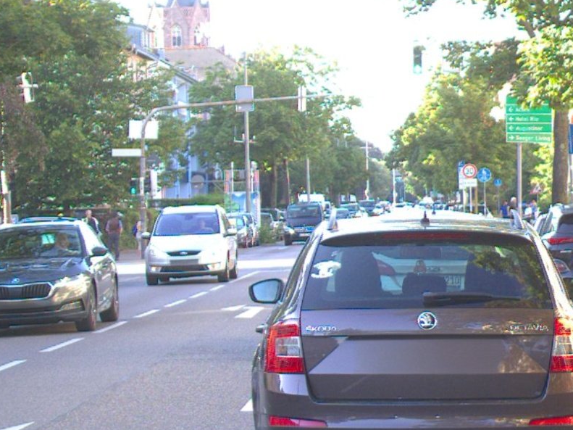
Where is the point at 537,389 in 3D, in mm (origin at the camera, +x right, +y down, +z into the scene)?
(1157, 799, 11409)

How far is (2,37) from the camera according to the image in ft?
130

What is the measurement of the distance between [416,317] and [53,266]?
21453mm

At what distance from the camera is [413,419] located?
11.3m

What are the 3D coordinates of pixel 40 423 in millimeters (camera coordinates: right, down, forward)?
(-1760, 1480, 17913)

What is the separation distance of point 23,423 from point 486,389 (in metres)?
7.09

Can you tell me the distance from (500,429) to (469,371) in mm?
302

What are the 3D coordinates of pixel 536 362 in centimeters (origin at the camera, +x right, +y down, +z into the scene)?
(116, 68, 1151)

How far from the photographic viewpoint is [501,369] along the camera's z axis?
37.1 ft

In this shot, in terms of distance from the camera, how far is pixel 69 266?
32.8 meters

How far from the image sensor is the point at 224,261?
55.0m

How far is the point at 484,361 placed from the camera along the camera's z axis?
11.5 metres

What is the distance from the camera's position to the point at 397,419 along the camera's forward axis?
11.4m

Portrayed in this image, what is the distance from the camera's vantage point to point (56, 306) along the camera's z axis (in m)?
32.4

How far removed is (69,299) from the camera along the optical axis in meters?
32.4
